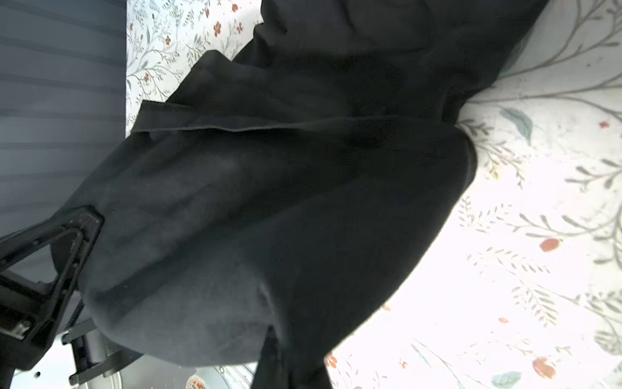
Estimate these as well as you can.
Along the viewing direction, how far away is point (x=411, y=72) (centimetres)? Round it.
~20 centimetres
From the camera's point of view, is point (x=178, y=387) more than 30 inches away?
nope
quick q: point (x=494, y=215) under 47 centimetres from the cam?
yep
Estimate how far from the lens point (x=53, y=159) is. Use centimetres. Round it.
~51 centimetres
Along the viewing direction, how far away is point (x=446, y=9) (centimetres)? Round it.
~19 centimetres
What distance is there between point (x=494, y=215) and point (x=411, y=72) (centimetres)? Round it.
~11 centimetres
